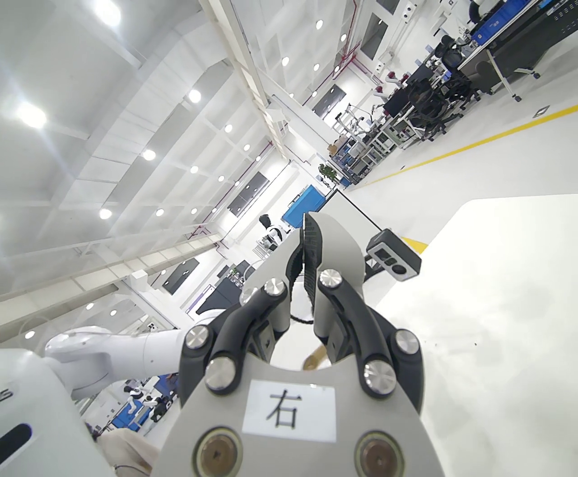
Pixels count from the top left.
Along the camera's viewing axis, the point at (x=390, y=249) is 10.3 in out.
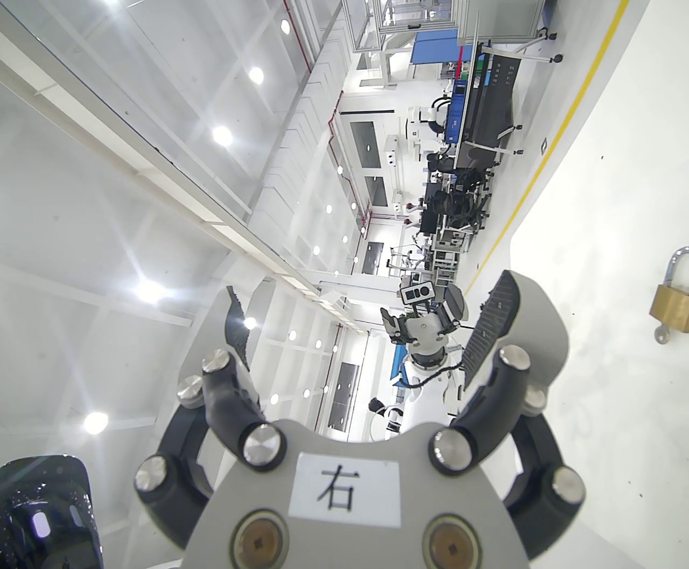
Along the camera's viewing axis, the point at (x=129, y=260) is 104.1 in out.
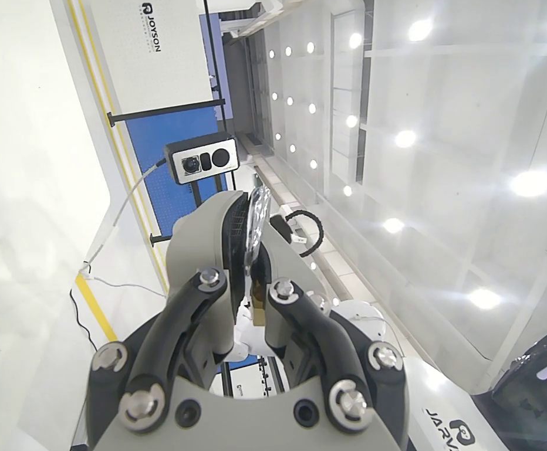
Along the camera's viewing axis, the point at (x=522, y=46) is 131.0 in out.
